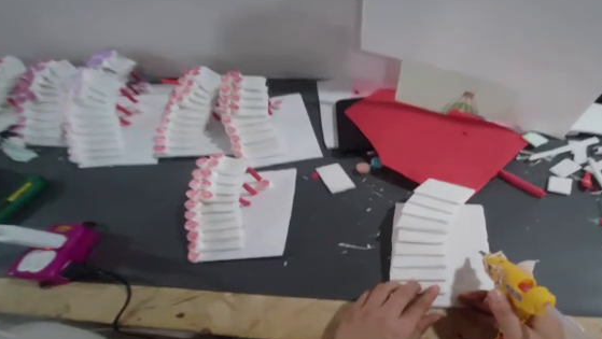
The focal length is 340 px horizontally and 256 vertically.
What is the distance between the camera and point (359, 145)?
1.867ft

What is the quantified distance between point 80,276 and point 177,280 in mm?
119

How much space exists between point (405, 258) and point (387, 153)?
221mm

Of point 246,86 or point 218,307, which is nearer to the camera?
point 218,307

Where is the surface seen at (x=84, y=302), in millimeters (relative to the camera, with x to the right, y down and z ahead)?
(-265, 223, 471)

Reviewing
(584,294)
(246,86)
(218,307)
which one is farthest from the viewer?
(246,86)

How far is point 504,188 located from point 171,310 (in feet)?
1.598

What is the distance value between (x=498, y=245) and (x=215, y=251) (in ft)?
1.218

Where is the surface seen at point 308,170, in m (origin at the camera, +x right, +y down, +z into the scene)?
(0.013, 0.004, 0.552)

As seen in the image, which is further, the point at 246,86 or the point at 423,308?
the point at 246,86

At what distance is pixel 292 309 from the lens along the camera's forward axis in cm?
38.3

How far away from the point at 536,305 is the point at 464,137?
36.1 cm

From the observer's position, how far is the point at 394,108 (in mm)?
589

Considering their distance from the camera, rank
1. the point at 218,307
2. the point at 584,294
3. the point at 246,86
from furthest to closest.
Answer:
the point at 246,86
the point at 218,307
the point at 584,294

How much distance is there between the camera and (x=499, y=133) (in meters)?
0.510

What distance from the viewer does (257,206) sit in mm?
513

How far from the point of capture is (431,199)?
394 mm

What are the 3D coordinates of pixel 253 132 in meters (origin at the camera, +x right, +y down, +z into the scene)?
(-0.066, -0.072, 0.604)

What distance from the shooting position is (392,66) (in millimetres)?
677

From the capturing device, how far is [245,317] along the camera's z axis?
39.4 centimetres

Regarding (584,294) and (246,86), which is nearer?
(584,294)

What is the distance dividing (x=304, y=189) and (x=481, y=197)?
10.27 inches

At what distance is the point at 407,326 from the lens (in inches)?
11.14
